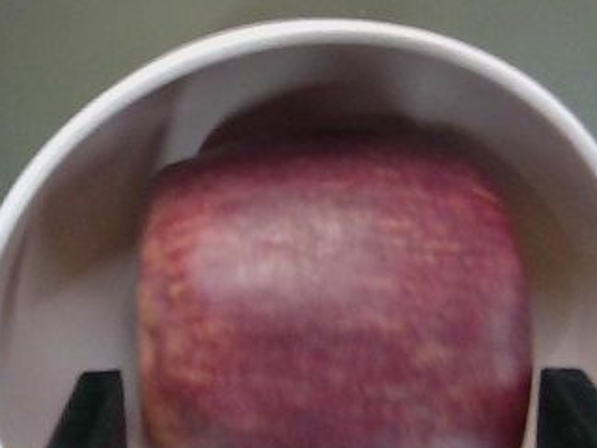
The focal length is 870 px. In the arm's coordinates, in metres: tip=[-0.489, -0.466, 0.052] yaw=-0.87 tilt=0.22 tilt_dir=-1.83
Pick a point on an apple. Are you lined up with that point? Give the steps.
Apple: at (336, 344)
Spot straight below the gripper: (329, 412)
Offset right in the image ≈ -0.001 m
Offset up in the image ≈ 0.022 m
Image right, in the arm's axes = (cos(yaw), sin(yaw)) = (cos(-0.87), sin(-0.87)) = (0.645, -0.764)
Image up, in the arm's axes = (-sin(yaw), cos(yaw)) = (0.764, 0.645)
Move = offset right · image right + offset up · image up = -0.001 · (0.645, -0.764) + 0.022 · (0.764, 0.645) = (0.016, 0.015) m
Goal = tip + move = (-0.489, -0.466) + (0.016, 0.015) = (-0.473, -0.451) m
Length of the move = √(0.016² + 0.015²) = 0.022 m
Lined up (within 0.02 m)? 0.022 ≥ 0.02, so no
